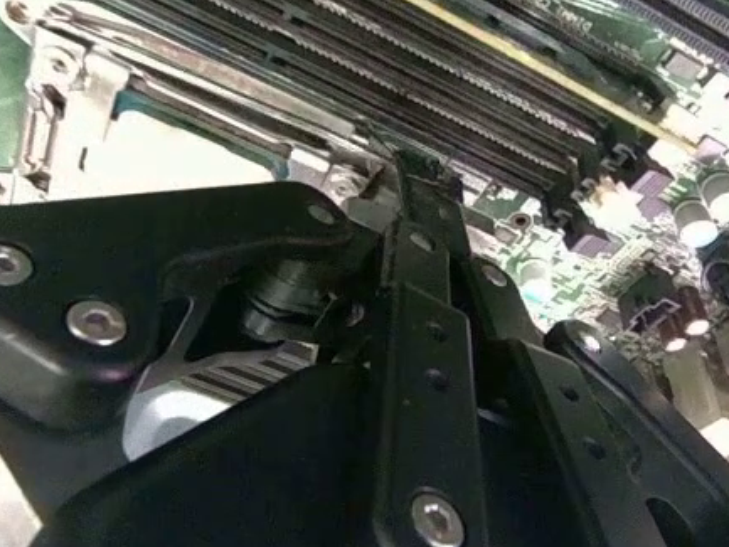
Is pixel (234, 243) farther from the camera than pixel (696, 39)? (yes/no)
no
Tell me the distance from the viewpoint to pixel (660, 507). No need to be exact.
98 millimetres
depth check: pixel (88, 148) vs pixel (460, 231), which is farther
pixel (88, 148)
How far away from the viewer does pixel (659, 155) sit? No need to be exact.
134 millimetres
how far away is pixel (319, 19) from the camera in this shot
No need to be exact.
134 millimetres
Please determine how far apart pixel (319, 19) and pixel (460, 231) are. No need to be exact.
52 millimetres
